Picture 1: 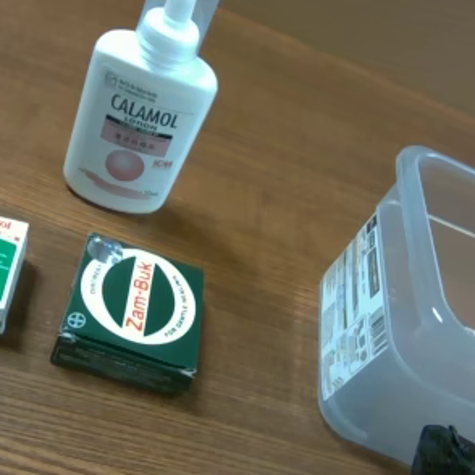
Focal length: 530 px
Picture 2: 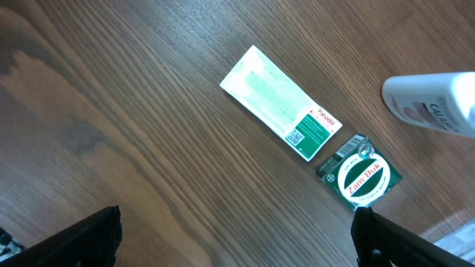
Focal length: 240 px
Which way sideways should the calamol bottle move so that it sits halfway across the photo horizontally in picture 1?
right
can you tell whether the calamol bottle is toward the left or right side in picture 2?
right
